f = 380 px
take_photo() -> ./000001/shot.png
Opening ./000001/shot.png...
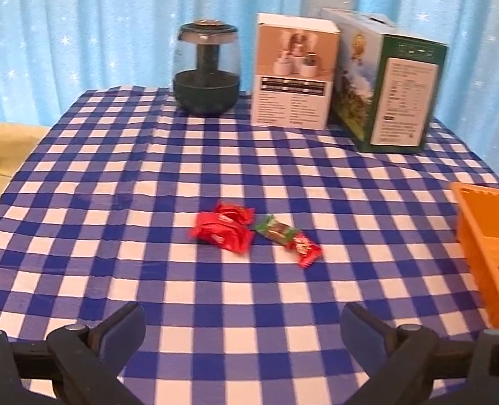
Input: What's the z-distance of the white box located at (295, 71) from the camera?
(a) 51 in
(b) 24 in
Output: (b)
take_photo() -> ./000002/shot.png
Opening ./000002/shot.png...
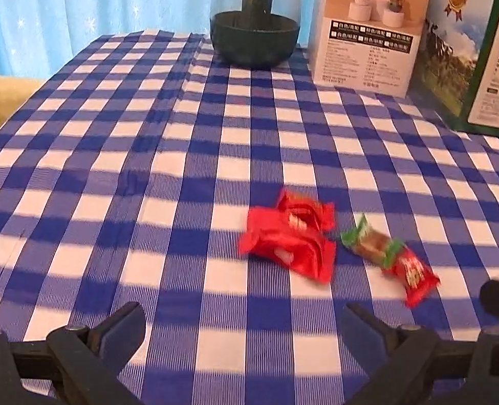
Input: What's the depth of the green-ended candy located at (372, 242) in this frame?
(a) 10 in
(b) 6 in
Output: (a)
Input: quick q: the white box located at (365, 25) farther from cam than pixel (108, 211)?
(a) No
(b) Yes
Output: (b)
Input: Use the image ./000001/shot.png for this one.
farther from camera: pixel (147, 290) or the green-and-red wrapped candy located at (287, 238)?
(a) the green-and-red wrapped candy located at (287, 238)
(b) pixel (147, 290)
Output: (a)
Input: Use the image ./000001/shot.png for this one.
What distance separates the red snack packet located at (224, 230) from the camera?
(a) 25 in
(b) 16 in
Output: (b)
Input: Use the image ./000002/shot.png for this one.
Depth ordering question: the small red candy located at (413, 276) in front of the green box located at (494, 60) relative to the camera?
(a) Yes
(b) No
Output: (a)
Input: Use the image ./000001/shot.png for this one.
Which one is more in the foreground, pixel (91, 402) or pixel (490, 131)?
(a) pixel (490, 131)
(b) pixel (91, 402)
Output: (b)
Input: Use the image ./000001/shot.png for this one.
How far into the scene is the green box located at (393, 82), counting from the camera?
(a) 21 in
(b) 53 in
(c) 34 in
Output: (a)
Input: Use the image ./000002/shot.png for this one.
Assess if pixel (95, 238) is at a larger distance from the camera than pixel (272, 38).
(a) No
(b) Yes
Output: (a)
